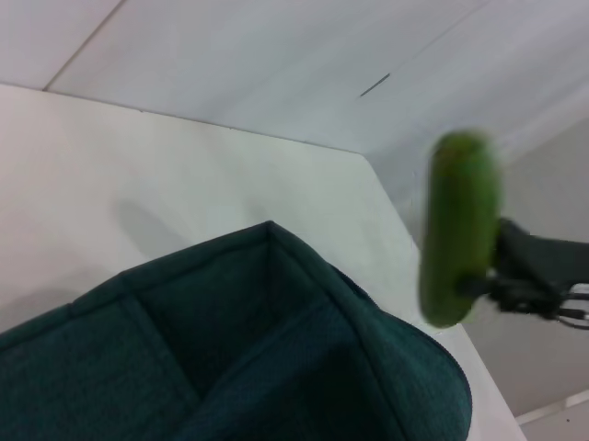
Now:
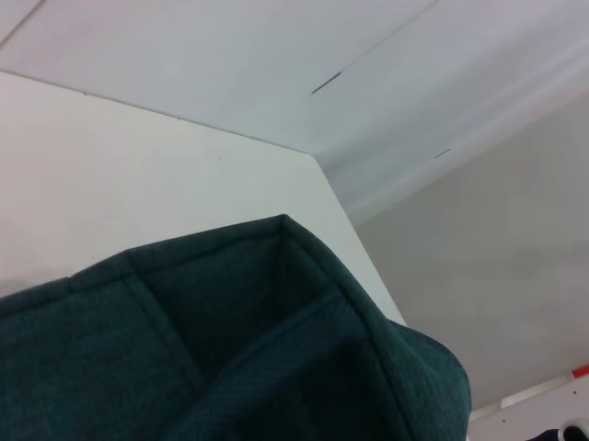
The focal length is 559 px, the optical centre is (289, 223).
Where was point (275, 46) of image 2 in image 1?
[322, 53]
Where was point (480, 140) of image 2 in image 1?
[541, 131]
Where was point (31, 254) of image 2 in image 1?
[93, 269]
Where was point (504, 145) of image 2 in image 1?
[567, 136]
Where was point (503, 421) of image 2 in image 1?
[568, 420]
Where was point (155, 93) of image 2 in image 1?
[206, 105]
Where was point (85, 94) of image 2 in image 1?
[140, 110]
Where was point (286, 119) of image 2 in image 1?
[335, 122]
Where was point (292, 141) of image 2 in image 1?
[342, 143]
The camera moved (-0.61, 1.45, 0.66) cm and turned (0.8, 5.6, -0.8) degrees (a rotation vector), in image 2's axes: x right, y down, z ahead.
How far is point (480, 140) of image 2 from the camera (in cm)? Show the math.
In image 1: (541, 131)
Lens distortion: small
Without the rotation = (541, 131) rotated by (-0.8, -5.6, 0.8) degrees = (479, 145)
Parallax in y = 145 - 140 = 5 px, too small to triangulate
Estimated depth: about 138.8 cm
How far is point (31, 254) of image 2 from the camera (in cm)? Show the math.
In image 1: (93, 269)
Lens distortion: small
Without the rotation = (93, 269) rotated by (-0.8, -5.6, 0.8) degrees = (28, 276)
Parallax in y = 276 - 254 = 22 px
Pixels from centre = 276 - 223 = 53 px
Depth = (focal length * move down - pixels from centre * move ahead) / parallax = (559 * 1.45 - 53 * 0.66) / 22 = (810.55 - 34.98) / 22 = 775.57 / 22 = 35.3 cm
